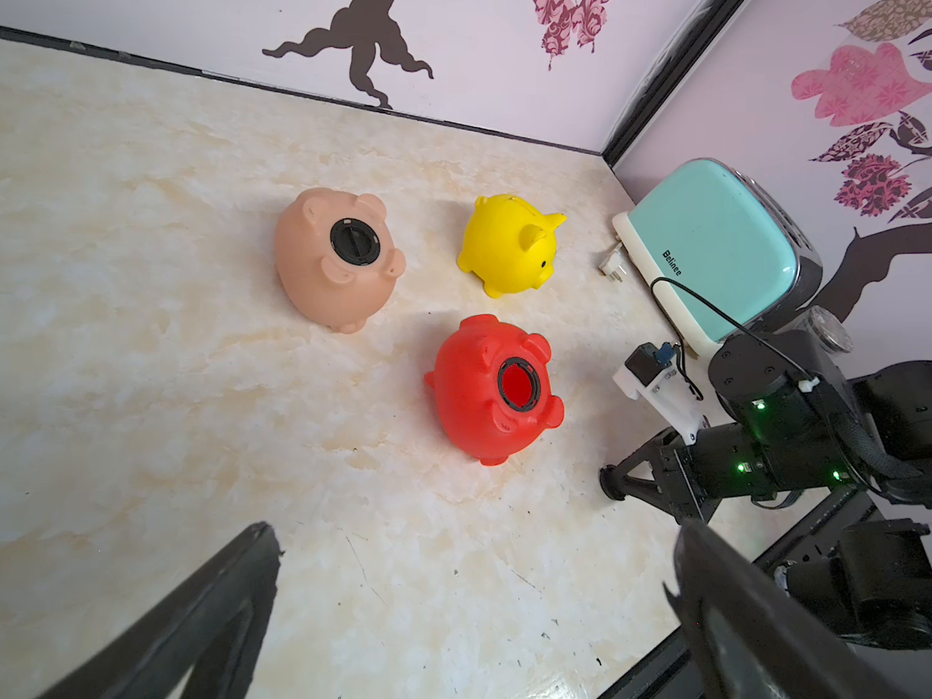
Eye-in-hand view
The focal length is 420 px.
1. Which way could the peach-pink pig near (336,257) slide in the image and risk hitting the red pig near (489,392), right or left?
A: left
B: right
B: right
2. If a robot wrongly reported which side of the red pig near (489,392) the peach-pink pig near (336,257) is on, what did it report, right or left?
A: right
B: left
A: right
